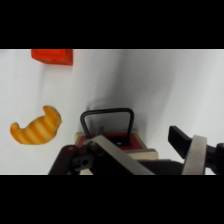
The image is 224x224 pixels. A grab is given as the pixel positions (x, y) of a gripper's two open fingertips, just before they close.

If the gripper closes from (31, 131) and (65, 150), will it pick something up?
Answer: No

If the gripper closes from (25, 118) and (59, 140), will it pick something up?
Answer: Yes

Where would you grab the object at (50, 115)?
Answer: [[29, 116], [51, 145]]

